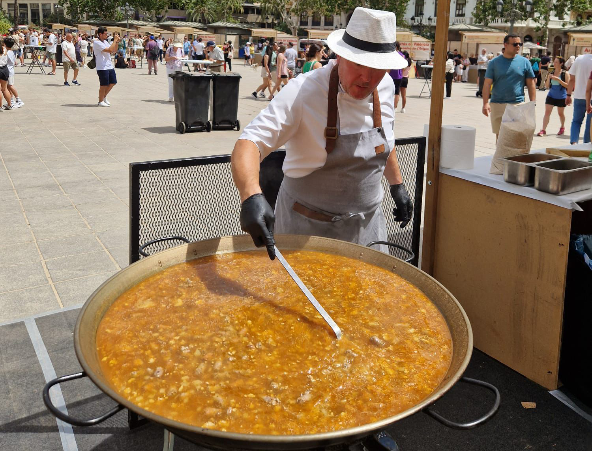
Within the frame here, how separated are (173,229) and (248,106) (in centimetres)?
1211

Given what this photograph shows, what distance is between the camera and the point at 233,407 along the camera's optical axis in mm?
1449

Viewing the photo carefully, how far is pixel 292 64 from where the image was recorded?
16.4 m

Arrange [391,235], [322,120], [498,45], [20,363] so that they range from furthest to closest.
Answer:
[498,45] → [391,235] → [20,363] → [322,120]

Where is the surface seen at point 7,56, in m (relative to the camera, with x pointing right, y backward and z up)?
(-6.33, -11.88, 3.71)

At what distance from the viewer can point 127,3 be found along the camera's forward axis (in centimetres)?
6862

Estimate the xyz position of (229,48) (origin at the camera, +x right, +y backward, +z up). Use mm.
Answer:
(-4203, -34250, 11186)

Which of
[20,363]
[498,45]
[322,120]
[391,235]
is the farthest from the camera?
[498,45]

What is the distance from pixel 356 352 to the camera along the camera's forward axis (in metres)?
1.71

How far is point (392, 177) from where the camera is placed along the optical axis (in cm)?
294

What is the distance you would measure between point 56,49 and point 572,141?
901 inches

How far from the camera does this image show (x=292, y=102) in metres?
2.37

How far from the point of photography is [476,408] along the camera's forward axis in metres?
2.86

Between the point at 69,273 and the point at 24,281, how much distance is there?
336 mm

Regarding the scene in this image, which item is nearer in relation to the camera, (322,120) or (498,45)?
(322,120)

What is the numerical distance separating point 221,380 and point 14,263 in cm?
367

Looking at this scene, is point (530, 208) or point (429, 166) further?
point (429, 166)

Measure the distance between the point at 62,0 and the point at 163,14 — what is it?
13531 millimetres

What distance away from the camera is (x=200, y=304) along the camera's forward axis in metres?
1.93

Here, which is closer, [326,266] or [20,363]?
[326,266]

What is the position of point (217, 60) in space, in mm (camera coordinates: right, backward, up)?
(-2499, -17203, 5230)

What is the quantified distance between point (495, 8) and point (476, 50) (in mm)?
29901

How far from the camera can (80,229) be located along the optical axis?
5406mm
